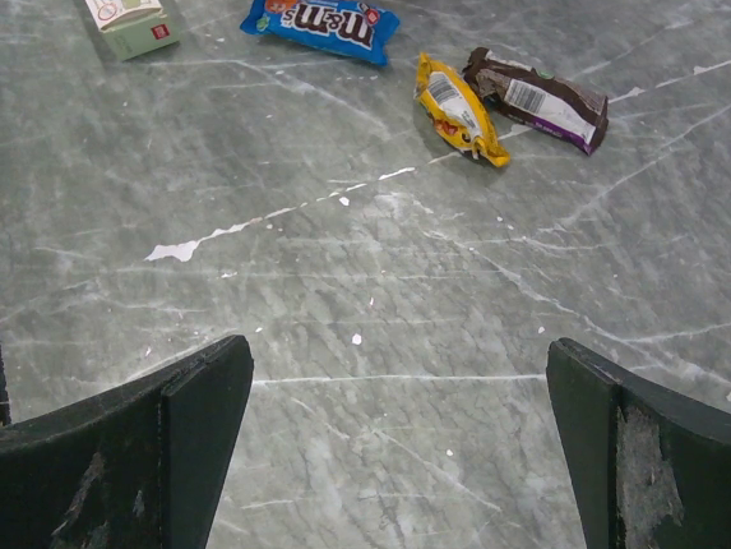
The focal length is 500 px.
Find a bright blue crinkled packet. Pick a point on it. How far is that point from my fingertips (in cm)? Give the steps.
Where the fingertips would meet: pixel (407, 343), depth: about 14.9 cm
Bright blue crinkled packet: pixel (336, 24), depth: about 42.7 cm
Forward = object depth - fingertip depth = 42.7 - 14.9 = 27.8 cm
Right of the fingertips: about -6.7 cm
Down from the fingertips: about -24.1 cm
Total distance = sqrt(forward^2 + right^2 + down^2) = sqrt(27.8^2 + (-6.7)^2 + (-24.1)^2) = 37.4 cm
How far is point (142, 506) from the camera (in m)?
0.088
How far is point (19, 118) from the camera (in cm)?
40.7
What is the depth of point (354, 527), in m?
0.305
